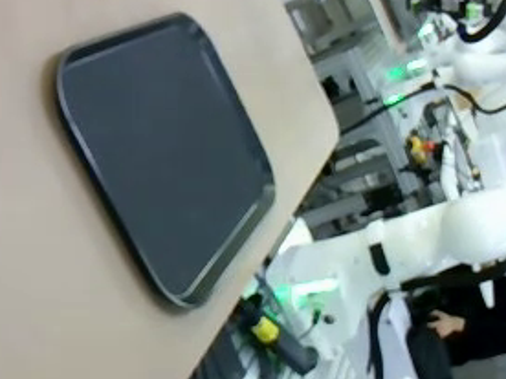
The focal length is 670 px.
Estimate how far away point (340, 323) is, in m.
1.14
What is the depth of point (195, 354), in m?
0.61
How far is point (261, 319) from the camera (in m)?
0.96
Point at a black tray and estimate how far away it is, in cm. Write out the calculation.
Position in the image: (156, 123)
Edges: (113, 35), (226, 265)
Span in pixels = √((226 − 113)² + (265 − 35)²) = 256 px
True span ≈ 26.2 cm
Distance from the camera = focal length × true span / span in pixels = 670 × 26.2 / 256 = 68.6 cm
